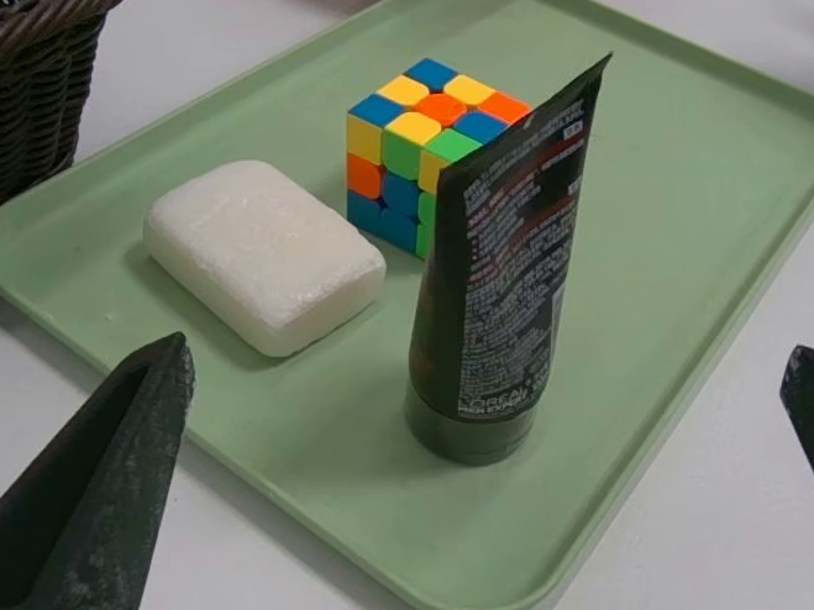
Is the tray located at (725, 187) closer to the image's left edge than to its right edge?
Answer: no
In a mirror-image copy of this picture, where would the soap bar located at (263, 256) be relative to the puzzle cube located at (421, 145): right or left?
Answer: right
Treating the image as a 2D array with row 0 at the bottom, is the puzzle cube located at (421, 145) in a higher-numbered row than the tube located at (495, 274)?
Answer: yes
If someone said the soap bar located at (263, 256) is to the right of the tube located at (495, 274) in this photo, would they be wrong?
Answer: yes
